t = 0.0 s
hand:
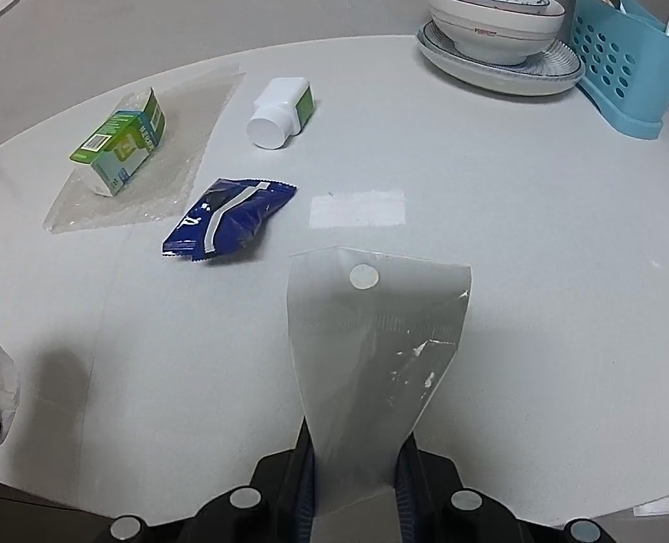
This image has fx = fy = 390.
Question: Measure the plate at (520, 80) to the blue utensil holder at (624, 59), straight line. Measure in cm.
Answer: approx 12.5 centimetres

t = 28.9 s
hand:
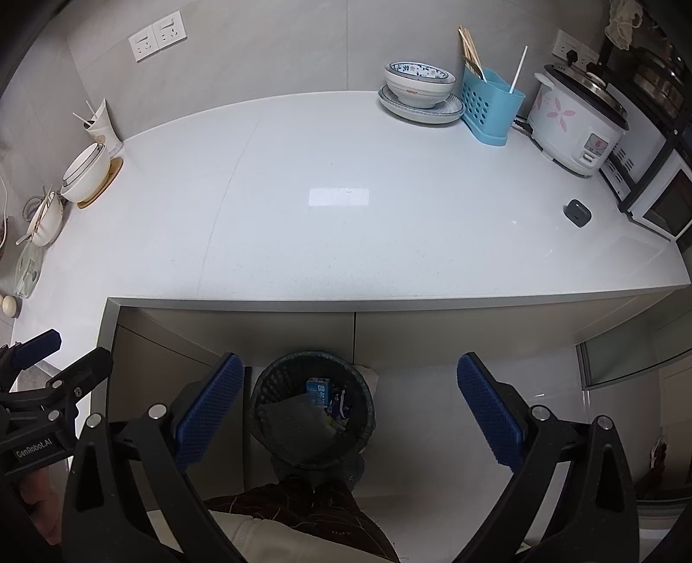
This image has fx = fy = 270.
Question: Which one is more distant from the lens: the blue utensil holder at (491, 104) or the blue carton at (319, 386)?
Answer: I think the blue carton.

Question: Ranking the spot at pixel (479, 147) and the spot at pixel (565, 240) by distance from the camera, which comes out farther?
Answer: The spot at pixel (479, 147) is more distant.

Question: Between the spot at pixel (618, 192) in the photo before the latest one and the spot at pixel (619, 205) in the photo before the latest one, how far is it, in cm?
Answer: Around 1.7 centimetres, point to point.

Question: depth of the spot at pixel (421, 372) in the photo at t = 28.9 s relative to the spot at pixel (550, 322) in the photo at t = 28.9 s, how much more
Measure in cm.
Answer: 57.1 centimetres farther.

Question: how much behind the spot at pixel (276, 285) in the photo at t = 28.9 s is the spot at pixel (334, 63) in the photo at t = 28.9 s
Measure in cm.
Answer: Roughly 15.8 centimetres.

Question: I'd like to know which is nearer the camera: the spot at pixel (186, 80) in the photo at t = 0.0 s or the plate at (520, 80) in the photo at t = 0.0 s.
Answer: The plate at (520, 80) in the photo at t = 0.0 s.

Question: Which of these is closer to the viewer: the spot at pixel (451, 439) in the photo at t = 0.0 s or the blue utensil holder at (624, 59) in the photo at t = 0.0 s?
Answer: The spot at pixel (451, 439) in the photo at t = 0.0 s is in front.

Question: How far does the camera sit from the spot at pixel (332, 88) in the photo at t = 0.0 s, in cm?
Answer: Depth: 38.7 centimetres.

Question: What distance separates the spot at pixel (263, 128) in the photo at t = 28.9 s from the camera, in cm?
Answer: About 46.3 centimetres from the camera.

